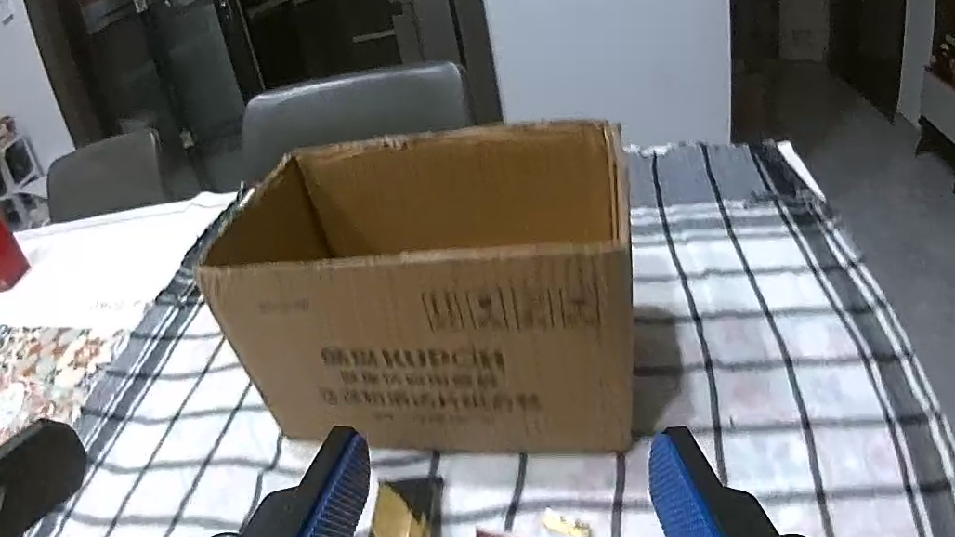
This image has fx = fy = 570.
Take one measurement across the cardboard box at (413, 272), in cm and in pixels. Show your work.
True size ≈ 20.8 cm
Edges: (409, 135), (420, 450)
Size in pixels = √((420 − 409)² + (450 − 135)²) = 315 px
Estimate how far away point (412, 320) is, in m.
0.28
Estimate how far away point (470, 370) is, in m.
0.29
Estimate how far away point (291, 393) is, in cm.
33.4
